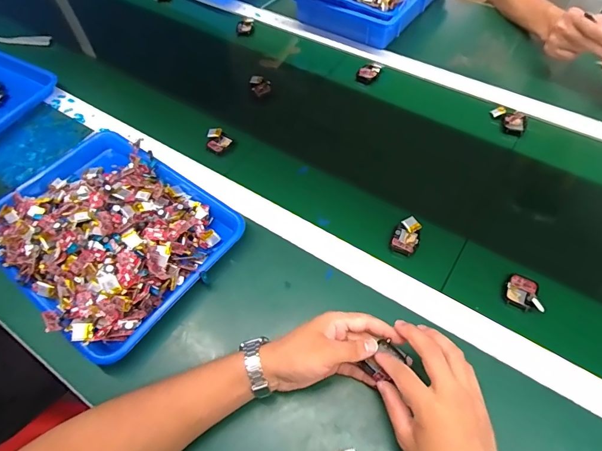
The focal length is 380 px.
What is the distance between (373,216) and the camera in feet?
1.966

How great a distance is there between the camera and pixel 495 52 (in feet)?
2.300

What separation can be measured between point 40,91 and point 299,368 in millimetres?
679

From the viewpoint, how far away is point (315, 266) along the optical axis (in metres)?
0.509

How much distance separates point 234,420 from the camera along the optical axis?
0.417 m

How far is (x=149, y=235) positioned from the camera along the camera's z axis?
495 millimetres

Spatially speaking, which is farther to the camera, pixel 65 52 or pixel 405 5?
pixel 65 52

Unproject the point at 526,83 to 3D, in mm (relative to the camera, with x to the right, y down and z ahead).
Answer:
(444, -280, 734)

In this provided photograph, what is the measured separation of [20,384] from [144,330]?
1.205 ft

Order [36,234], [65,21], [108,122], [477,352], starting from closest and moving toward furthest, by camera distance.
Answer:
[477,352] → [36,234] → [108,122] → [65,21]

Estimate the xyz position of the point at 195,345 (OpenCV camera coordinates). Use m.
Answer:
(-0.130, 0.148, 0.469)

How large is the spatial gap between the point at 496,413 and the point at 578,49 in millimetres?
603

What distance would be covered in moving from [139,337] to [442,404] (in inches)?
13.28

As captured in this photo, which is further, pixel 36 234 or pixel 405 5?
pixel 405 5

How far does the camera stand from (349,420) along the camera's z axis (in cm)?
40.9

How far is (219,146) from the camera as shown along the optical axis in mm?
631

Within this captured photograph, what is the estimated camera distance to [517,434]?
40.9cm

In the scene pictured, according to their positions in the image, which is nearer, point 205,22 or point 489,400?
point 489,400

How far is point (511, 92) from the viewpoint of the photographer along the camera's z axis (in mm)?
725

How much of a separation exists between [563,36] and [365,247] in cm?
49.7

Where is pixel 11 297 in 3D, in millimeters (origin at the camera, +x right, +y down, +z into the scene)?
(-447, 112, 600)

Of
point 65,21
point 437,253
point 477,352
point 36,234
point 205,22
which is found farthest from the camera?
point 65,21

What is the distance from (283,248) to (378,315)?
0.500 ft
